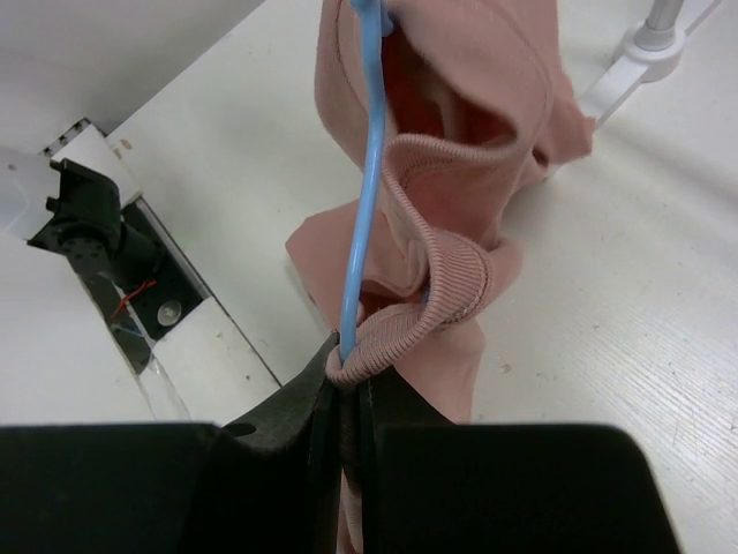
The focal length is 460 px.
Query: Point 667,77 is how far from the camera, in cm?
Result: ~45.6 cm
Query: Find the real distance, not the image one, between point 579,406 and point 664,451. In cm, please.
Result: ~6.5 cm
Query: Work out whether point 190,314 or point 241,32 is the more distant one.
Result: point 241,32
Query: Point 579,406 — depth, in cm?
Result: ~36.6 cm
